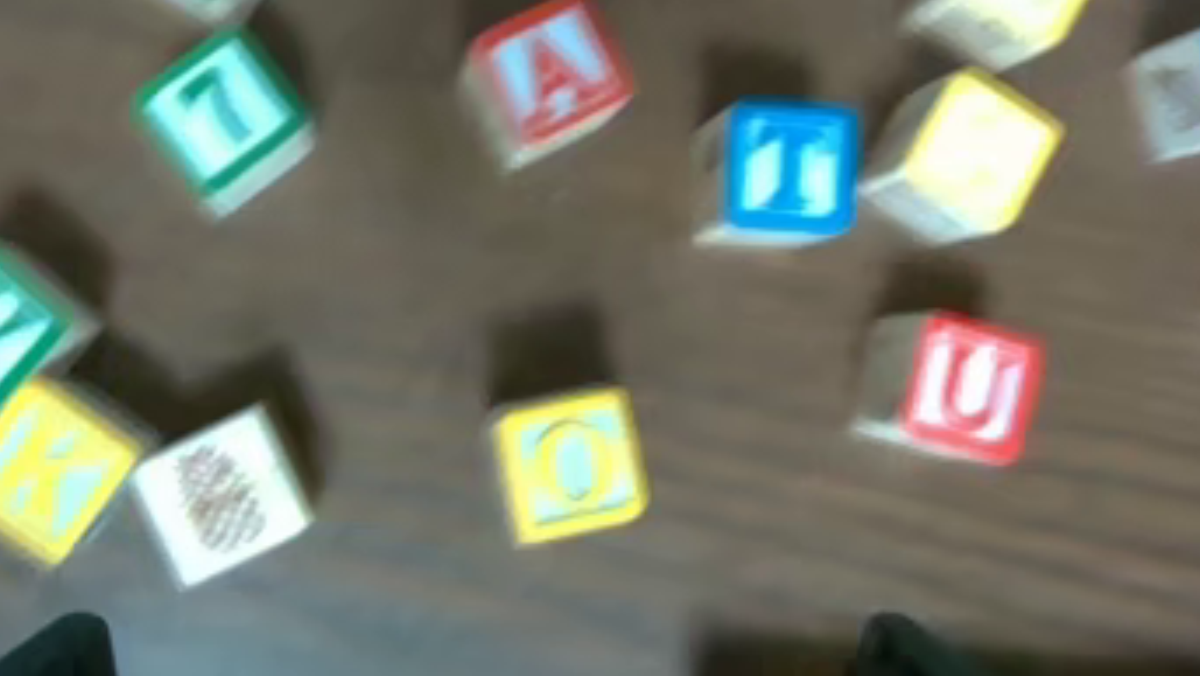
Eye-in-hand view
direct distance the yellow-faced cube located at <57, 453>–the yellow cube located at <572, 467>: 11.5 cm.
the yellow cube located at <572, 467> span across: 3.2 cm.
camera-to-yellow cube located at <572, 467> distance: 26.1 cm.
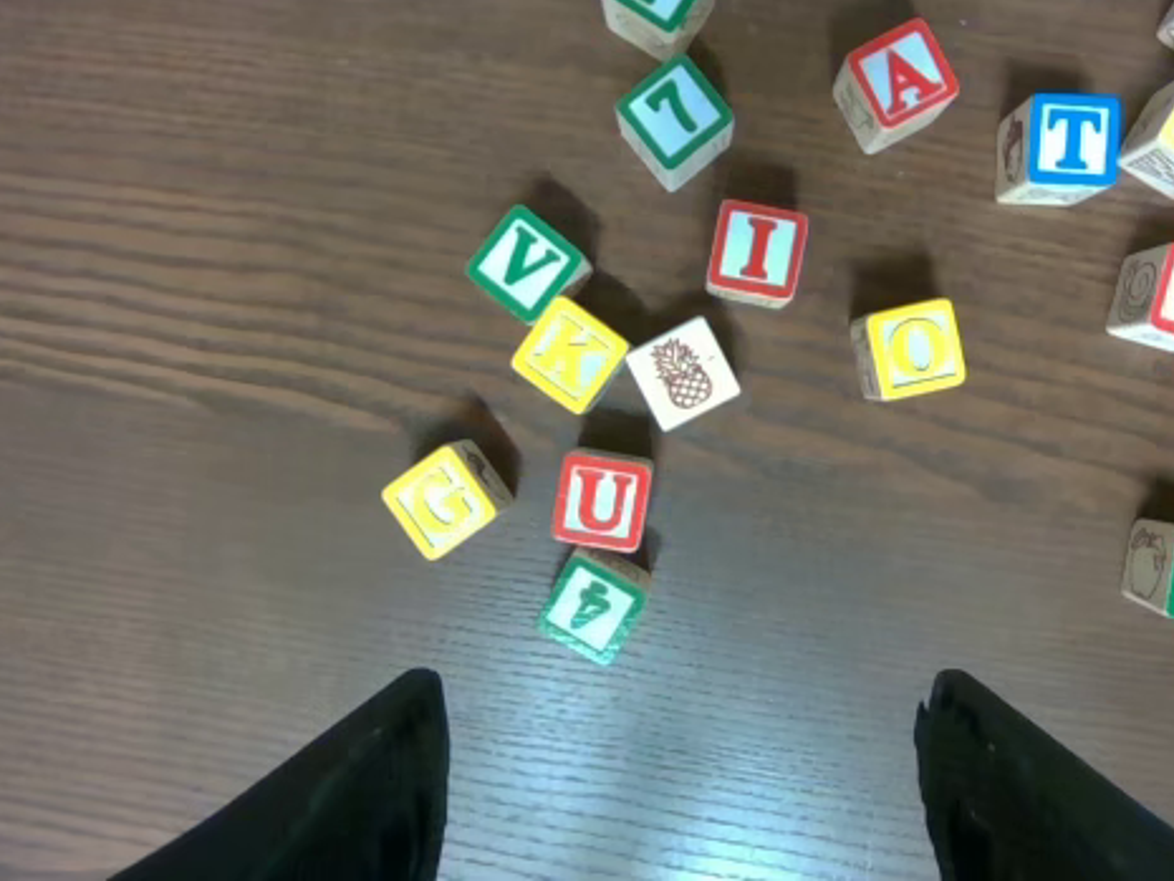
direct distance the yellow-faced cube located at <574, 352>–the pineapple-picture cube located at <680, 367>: 3.6 cm.
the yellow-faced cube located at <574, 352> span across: 3.0 cm.
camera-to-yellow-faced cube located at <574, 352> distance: 27.8 cm.
